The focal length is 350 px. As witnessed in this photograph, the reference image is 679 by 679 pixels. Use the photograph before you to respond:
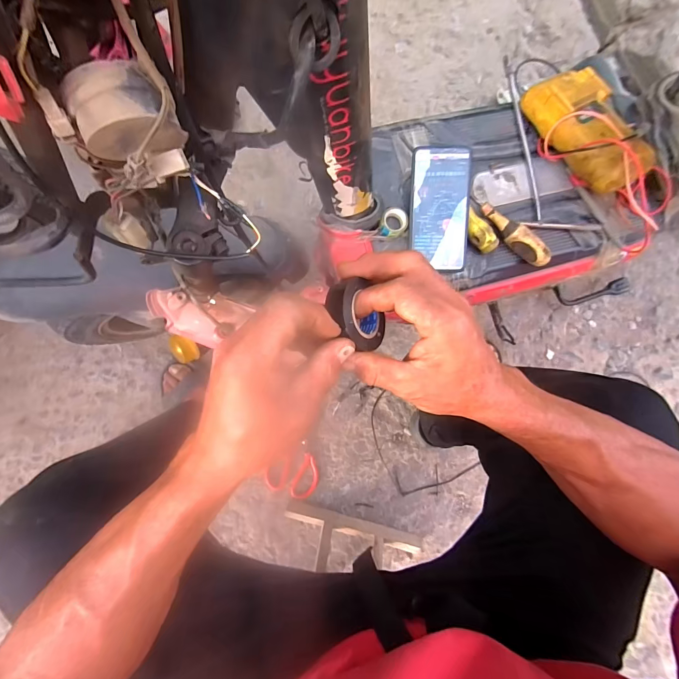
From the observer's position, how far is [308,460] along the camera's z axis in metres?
0.794

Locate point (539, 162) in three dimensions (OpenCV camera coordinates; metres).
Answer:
(0.298, -0.265, 0.529)

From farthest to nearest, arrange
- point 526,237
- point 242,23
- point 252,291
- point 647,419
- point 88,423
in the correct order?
point 88,423 > point 252,291 > point 526,237 > point 647,419 > point 242,23

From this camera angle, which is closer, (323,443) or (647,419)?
(647,419)

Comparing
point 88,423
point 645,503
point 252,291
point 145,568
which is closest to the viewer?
point 145,568

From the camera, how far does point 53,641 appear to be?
23.1 centimetres

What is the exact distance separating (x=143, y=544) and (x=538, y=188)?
0.619 metres

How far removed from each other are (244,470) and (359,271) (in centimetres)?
15.9

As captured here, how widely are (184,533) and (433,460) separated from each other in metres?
0.691

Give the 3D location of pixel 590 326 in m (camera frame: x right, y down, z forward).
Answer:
(0.642, -0.034, 0.906)

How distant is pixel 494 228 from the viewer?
0.502 meters

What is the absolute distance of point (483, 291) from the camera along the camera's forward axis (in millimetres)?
536

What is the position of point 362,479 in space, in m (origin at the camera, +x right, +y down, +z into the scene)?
(0.054, 0.322, 0.813)

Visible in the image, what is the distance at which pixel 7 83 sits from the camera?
0.137m

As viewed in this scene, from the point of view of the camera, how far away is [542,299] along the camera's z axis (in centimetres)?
89.3

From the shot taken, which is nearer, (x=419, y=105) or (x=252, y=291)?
(x=252, y=291)

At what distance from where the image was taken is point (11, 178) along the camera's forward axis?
19.0 centimetres

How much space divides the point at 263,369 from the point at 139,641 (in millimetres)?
227

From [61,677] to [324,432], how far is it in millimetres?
600

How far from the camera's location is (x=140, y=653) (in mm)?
262

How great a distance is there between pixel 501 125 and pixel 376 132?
0.193 metres

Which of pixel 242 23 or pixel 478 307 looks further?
pixel 478 307

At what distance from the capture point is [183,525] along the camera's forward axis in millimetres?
239
